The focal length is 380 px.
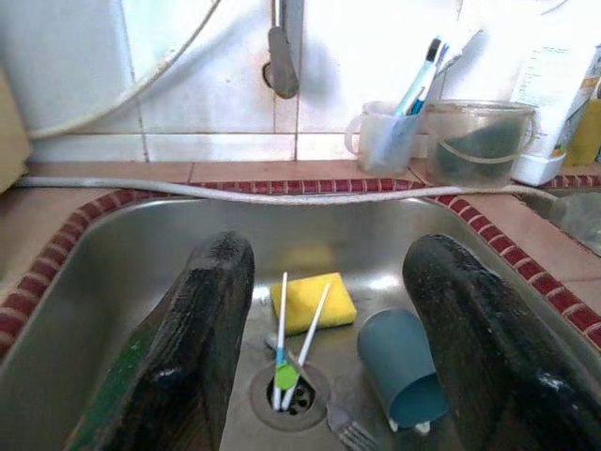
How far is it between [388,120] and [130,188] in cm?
29.9

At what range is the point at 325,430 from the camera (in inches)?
13.83

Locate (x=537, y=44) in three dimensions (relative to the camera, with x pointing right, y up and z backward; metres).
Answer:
(0.269, 0.204, -0.426)

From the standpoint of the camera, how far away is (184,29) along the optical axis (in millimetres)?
408

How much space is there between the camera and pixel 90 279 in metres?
0.351

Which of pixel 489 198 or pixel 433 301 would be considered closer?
pixel 433 301

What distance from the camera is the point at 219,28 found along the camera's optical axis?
41.2 cm

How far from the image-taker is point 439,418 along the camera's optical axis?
0.361 metres

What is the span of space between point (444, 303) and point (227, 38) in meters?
0.421

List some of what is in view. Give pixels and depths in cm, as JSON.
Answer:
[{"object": "sponge", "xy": [314, 301], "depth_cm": 45.8}, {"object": "faucet", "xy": [283, 55], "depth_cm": 37.0}]

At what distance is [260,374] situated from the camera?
1.314ft

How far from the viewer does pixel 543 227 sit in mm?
384

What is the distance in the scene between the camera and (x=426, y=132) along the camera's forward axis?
444 millimetres

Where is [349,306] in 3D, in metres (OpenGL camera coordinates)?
(0.057, -0.102, -0.456)

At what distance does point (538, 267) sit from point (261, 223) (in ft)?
0.917

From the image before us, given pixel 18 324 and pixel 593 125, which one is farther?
pixel 593 125

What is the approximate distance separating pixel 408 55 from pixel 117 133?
14.44 inches

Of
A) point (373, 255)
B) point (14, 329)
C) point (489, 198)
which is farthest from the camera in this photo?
point (373, 255)
